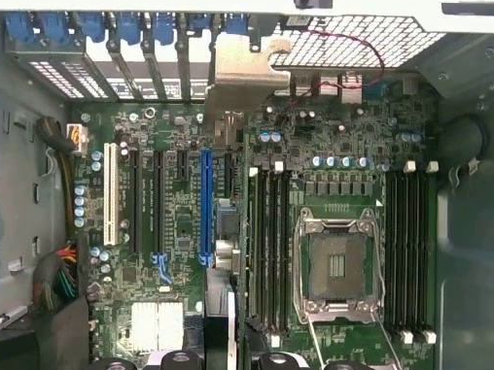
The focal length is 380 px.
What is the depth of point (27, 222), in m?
0.263
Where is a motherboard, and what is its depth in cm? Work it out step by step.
Location: (303, 197)
Endpoints: (81, 233), (432, 236)
Size in pixels = √((432 − 81)² + (236 − 233)²) = 351 px
Physical size ≈ 31.0 cm
Distance = focal length × physical size / size in pixels = 380 × 31.0 / 351 = 33.6 cm
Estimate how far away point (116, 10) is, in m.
0.186
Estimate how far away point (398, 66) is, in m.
0.299
